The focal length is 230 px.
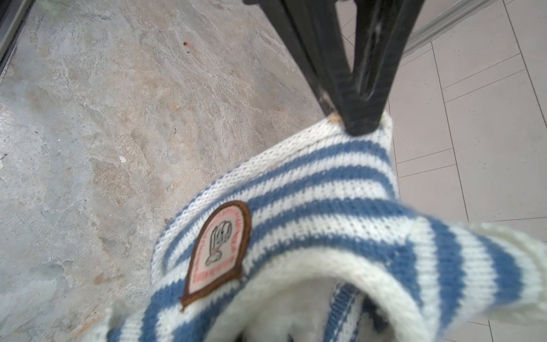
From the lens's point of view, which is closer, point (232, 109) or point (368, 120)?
point (368, 120)

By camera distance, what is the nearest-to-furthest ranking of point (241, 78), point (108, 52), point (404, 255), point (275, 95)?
1. point (404, 255)
2. point (108, 52)
3. point (241, 78)
4. point (275, 95)

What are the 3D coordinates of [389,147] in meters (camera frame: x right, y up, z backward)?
(0.052, 0.009, -0.109)

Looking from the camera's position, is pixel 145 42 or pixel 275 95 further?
pixel 275 95

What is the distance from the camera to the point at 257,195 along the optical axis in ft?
0.351

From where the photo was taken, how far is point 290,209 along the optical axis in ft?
0.305

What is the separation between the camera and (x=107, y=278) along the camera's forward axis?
24.6 centimetres

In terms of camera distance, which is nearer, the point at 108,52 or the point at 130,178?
the point at 130,178

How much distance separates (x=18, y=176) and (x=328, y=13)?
322mm

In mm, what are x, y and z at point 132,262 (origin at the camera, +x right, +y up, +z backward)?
(-175, -106, -266)

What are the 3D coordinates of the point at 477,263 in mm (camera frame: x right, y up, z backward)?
(61, -26, -73)

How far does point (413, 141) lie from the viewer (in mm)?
629

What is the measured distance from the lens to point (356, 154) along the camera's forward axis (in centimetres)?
9.9

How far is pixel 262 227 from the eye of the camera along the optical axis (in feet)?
0.315

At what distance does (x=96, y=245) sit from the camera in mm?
247

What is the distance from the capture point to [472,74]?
57.4 centimetres

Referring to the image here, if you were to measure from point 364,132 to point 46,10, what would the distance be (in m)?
0.404

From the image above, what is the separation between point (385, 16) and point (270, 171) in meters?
0.079

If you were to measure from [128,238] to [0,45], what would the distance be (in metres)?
0.245

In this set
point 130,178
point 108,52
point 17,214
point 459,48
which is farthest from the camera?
point 459,48

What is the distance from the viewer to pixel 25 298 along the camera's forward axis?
0.201 metres

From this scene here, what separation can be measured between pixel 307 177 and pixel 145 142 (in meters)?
0.291
